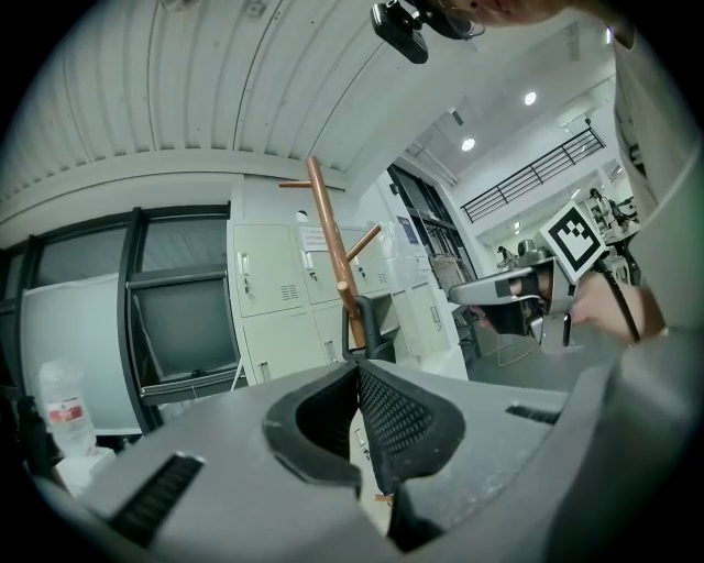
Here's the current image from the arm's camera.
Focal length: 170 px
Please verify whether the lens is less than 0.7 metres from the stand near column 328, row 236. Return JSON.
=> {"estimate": true}
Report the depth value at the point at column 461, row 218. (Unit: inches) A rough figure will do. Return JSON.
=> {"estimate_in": 202}
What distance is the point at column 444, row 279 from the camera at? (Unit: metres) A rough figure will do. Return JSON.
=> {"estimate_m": 2.47}
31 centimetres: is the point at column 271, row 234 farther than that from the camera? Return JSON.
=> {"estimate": true}
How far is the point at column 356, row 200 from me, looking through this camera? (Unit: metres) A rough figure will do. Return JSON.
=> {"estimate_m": 1.95}
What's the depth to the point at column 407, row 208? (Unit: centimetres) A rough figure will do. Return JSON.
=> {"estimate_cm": 324}
